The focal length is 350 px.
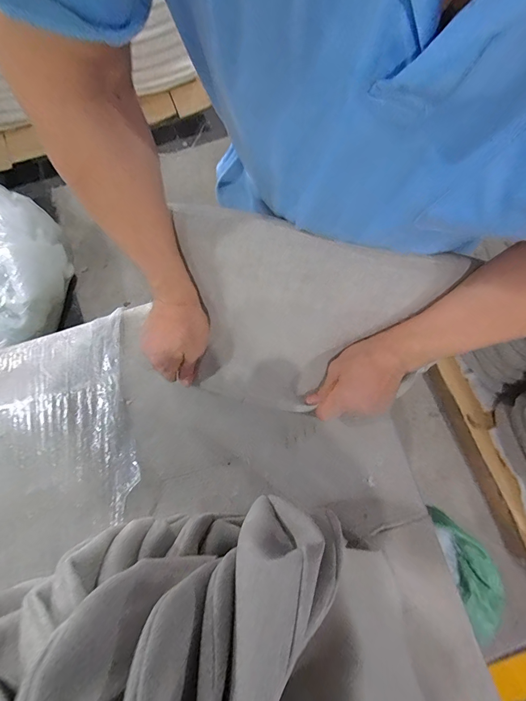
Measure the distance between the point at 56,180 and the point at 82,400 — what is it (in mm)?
1416

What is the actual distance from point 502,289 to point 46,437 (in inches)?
23.49

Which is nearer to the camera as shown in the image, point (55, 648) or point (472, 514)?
point (55, 648)

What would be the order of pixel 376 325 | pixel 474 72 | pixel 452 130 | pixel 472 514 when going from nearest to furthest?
pixel 474 72 → pixel 452 130 → pixel 376 325 → pixel 472 514

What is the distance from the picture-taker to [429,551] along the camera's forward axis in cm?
46.4

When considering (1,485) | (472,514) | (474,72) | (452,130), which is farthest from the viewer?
(472,514)

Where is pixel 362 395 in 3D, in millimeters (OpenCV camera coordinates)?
(124, 56, 433)

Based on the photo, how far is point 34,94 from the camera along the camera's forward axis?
0.246m

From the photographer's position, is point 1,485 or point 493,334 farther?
point 1,485

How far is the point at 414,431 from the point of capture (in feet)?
4.103

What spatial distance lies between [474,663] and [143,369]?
23.03 inches

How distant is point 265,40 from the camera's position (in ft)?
0.557

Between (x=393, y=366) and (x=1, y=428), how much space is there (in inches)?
21.66

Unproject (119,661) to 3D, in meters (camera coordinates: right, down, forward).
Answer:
(-0.085, 0.184, 0.206)

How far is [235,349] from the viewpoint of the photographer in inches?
18.88

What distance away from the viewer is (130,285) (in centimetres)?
137.1

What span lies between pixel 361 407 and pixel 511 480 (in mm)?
1001

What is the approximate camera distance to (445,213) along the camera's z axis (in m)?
0.227

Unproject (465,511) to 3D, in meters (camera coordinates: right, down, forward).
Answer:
(0.705, 0.560, 1.211)

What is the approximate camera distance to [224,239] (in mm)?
372

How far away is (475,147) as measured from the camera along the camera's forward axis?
18.3 cm

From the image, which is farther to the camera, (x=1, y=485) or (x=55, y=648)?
(x=1, y=485)

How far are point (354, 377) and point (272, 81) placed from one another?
1.052 ft
